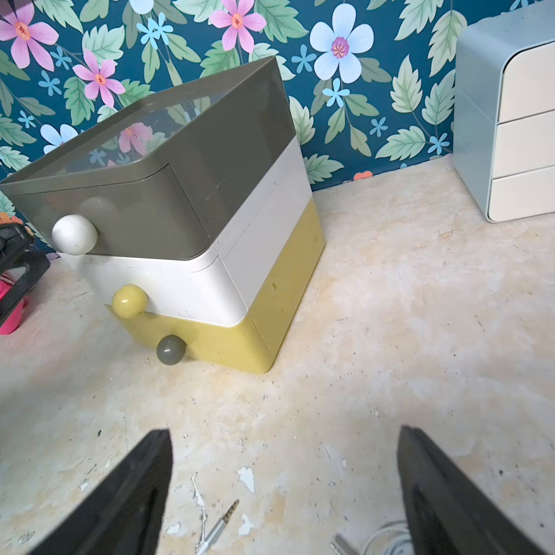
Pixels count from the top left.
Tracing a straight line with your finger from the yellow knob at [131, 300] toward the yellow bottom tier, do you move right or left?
right
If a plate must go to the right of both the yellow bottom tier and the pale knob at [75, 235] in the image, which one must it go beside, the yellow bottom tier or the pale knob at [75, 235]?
the yellow bottom tier
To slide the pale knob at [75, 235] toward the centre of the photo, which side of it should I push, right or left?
left
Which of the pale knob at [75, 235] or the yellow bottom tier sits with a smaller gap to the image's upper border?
the pale knob
